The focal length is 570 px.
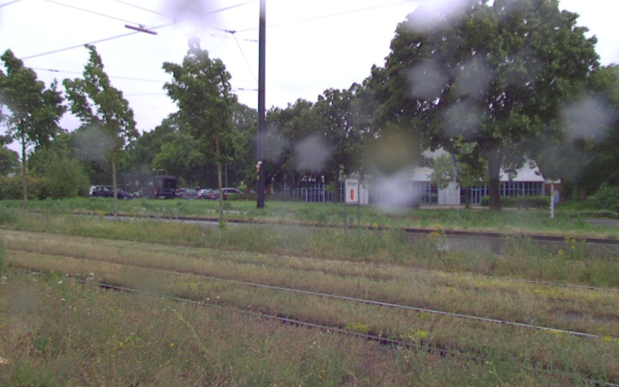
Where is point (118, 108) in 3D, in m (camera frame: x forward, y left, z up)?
(20.30, 6.88, 2.98)

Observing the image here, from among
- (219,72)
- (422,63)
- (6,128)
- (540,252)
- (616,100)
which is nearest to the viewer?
(540,252)

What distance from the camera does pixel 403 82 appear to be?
30381 mm

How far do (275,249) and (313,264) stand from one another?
232 cm

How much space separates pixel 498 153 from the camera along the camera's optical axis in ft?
107

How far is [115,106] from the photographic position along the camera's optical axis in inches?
792

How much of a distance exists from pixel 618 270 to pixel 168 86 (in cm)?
1403

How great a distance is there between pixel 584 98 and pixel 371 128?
1496 centimetres

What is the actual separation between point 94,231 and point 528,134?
19295 mm

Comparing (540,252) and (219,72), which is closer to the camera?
(540,252)

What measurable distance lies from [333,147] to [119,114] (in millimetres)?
25431

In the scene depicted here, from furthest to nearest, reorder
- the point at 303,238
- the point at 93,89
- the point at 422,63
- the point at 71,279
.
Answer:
1. the point at 422,63
2. the point at 93,89
3. the point at 303,238
4. the point at 71,279

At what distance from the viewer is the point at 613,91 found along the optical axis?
93.9ft

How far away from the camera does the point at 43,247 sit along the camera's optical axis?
1357 cm

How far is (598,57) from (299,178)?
96.2 ft

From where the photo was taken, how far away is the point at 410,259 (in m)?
11.7

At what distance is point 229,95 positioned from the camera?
1755 centimetres

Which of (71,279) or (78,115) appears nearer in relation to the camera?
(71,279)

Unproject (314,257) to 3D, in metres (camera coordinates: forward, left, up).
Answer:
(12.48, -0.10, -1.35)

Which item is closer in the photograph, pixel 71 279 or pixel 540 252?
pixel 71 279

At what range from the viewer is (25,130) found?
2365 centimetres

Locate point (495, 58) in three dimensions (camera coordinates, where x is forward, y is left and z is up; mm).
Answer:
(26608, -8630, 6121)

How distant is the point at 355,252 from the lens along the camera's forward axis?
12.4m
